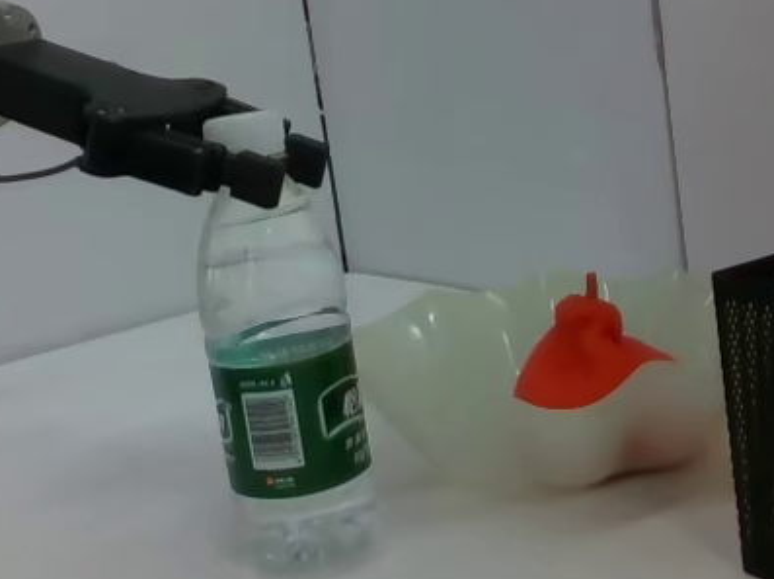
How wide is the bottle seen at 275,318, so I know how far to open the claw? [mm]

~56 mm

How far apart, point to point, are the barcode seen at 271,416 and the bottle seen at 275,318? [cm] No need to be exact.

~4 cm

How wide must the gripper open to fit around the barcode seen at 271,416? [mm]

~20 mm

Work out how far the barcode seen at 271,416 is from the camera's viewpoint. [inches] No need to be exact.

~18 in

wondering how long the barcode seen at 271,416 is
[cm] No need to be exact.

~3 cm

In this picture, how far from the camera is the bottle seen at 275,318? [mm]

~456 mm

